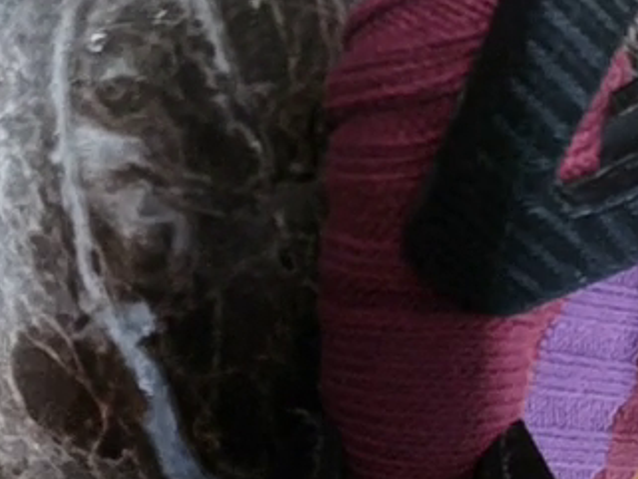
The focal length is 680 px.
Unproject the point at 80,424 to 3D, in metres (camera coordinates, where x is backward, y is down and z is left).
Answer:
(-0.081, 0.023, 0.030)

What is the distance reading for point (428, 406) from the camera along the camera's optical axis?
0.235ft

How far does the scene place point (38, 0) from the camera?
0.07m

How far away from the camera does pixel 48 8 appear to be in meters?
0.07

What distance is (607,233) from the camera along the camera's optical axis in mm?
64

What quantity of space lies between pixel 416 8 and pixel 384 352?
3.7cm

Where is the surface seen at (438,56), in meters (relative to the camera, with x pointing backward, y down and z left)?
(-0.065, -0.018, -0.012)

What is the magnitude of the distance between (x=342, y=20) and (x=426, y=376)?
44 millimetres

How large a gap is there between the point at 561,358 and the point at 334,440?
0.04 m

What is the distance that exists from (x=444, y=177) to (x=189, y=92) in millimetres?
32

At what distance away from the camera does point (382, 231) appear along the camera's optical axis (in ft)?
0.24

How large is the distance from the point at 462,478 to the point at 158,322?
1.59 inches

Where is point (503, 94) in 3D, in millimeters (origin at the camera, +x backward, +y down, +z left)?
(-59, -13, -17)

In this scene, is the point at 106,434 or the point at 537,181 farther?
the point at 106,434

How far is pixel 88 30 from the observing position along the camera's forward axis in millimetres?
71

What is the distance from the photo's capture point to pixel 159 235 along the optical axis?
80 mm

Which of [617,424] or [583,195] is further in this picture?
[617,424]

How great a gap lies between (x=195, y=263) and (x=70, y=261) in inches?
0.60

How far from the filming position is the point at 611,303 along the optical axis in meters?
0.09

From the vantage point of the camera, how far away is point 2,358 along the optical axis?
0.08m
